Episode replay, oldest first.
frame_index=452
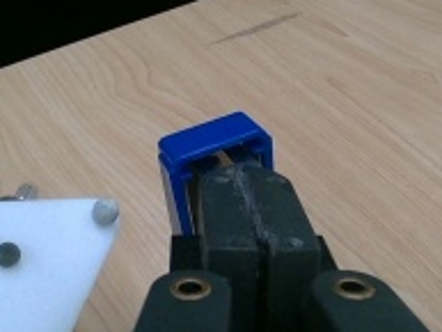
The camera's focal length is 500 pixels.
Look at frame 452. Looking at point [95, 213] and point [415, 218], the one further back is point [415, 218].
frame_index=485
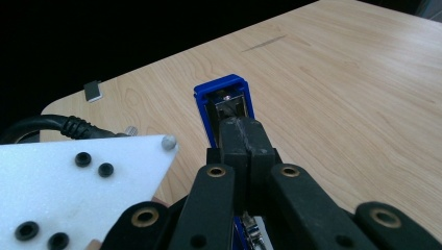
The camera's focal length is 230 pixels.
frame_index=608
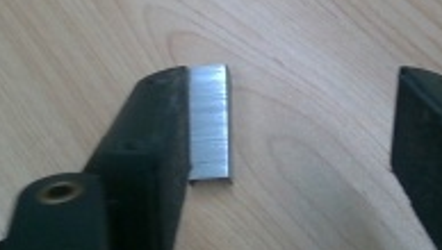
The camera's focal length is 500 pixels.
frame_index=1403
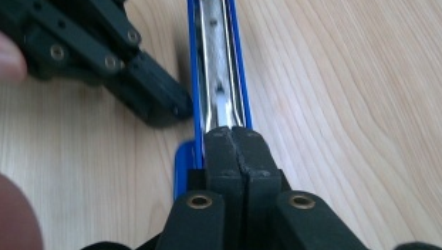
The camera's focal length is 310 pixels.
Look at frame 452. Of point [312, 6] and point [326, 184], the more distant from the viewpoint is point [312, 6].
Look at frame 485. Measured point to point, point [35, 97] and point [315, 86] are 24.9 inches apart.
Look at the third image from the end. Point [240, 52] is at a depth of 14.5 inches.
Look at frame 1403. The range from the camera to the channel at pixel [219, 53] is 5.9 inches.
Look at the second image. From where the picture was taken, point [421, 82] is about 10.6 inches away.
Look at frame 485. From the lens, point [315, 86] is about 11.4 inches away.
